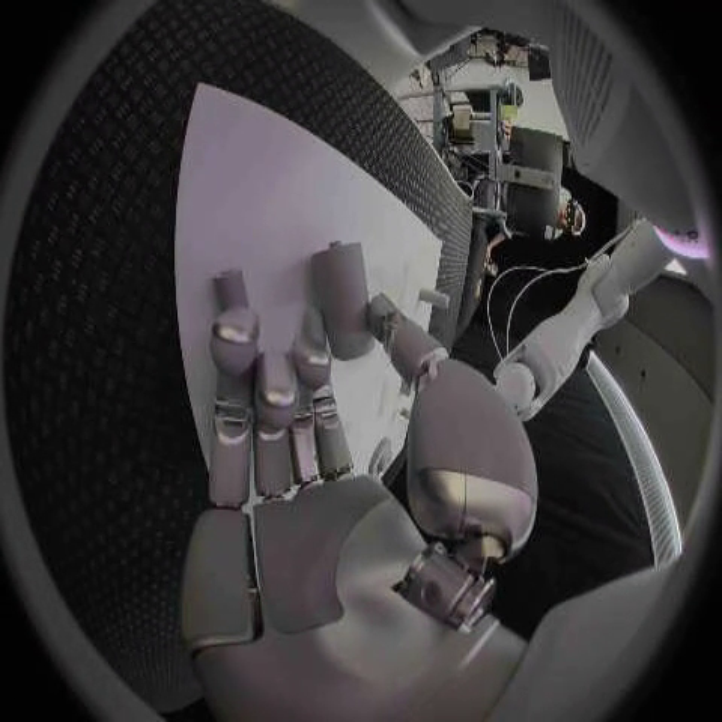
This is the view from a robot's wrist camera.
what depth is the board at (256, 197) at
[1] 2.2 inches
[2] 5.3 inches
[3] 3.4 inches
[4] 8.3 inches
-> [3]
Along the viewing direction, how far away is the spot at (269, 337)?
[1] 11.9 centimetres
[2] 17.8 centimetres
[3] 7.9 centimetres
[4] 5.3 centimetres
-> [1]
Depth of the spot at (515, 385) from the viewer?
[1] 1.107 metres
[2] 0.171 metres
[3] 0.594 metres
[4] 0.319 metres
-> [4]
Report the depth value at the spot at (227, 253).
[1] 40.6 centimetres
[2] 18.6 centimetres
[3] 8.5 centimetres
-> [3]
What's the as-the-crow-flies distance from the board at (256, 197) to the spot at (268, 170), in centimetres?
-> 1.5 centimetres
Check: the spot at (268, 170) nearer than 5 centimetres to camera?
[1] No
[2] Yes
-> [1]
